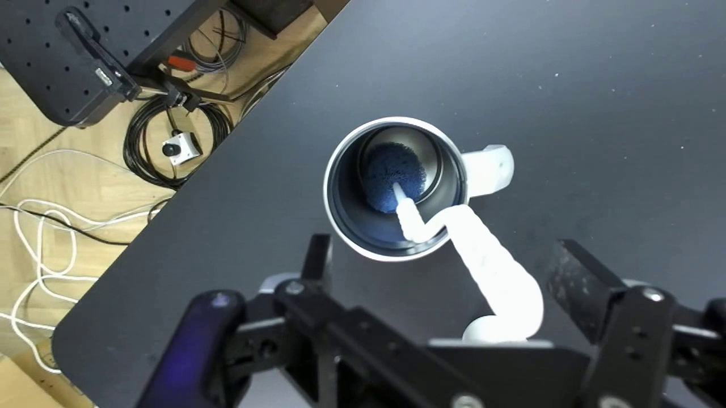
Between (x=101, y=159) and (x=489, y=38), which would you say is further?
(x=101, y=159)

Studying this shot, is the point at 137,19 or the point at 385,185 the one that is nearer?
the point at 385,185

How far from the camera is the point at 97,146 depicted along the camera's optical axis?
130.6 centimetres

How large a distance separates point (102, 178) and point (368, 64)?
3.967ft

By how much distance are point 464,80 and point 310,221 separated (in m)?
0.23

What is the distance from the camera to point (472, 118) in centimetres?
45.2

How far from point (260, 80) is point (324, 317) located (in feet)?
4.05

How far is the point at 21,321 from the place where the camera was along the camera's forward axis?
4.695ft

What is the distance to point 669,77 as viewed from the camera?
429 millimetres

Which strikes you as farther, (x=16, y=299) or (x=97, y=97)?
(x=16, y=299)

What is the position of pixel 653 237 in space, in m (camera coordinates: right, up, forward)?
(0.316, -0.035, 0.457)

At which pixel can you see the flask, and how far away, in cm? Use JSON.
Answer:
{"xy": [330, 210], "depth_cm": 24.4}

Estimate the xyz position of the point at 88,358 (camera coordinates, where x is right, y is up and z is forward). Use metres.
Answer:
(-0.363, -0.201, 0.547)

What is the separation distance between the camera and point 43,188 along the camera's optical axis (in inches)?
53.08

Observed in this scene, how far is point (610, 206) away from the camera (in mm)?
455

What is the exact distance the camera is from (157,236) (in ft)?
1.67

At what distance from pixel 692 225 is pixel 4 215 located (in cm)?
180.2

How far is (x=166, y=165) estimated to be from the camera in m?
1.28
